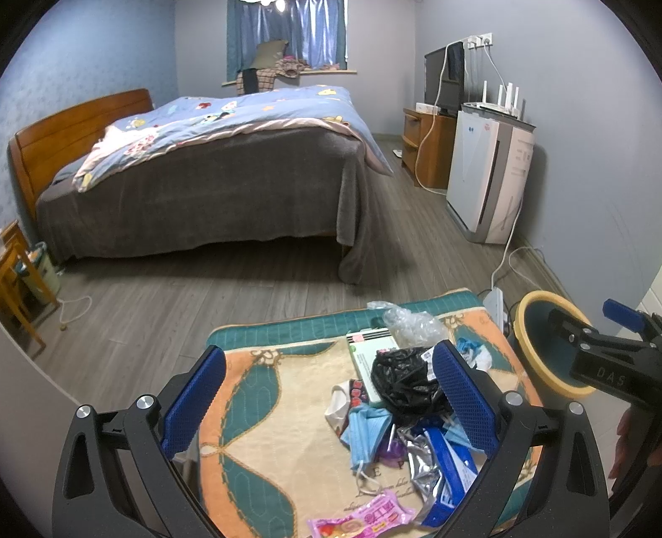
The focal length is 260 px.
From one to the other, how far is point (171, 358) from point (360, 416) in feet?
2.005

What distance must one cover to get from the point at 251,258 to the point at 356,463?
853 millimetres

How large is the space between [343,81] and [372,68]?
38.5cm

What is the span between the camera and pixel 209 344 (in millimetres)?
408

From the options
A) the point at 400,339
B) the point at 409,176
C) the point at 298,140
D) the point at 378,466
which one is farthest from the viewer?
the point at 409,176

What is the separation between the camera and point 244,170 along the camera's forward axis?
2.341 feet

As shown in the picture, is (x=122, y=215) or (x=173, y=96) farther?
(x=173, y=96)

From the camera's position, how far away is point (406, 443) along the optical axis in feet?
0.820

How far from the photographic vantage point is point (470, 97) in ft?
3.462

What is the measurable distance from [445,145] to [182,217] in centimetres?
147.8

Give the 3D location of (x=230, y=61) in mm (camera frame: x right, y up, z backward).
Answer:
(-1219, 2530, -2207)

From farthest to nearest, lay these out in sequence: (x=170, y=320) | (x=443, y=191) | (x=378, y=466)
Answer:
(x=443, y=191) > (x=170, y=320) > (x=378, y=466)

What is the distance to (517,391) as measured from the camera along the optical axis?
296mm

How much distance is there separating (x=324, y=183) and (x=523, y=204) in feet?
3.117

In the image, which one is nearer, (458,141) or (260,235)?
(260,235)

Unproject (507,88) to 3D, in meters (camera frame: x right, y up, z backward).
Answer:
(0.883, 0.915, -0.824)

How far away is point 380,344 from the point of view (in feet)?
1.213

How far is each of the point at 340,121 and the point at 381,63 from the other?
8.509 ft

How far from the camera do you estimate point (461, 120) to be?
0.979m

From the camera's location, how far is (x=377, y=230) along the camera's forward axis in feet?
3.696

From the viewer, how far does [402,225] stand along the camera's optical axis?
45.73 inches

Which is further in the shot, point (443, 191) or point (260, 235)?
point (443, 191)

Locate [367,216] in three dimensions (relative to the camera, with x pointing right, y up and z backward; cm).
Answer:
(11.1, 16.0, -76.9)
